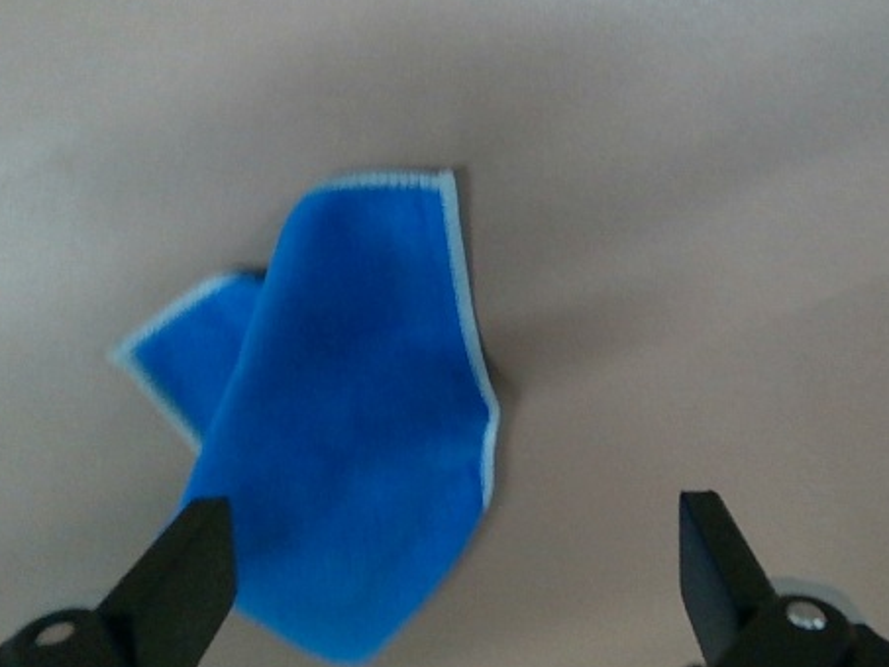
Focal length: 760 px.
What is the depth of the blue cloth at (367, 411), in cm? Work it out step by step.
Physical size ≈ 12.2 cm
Endpoints: (185, 499), (481, 358)
Size in the image = √((481 − 185)² + (499 − 358)²) = 328 px
Depth = focal length × physical size ÷ size in the image = 760 × 12.2 ÷ 328 = 28.3 cm
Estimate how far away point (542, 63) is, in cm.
28.2
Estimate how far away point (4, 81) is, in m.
0.291
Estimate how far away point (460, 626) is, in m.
0.353
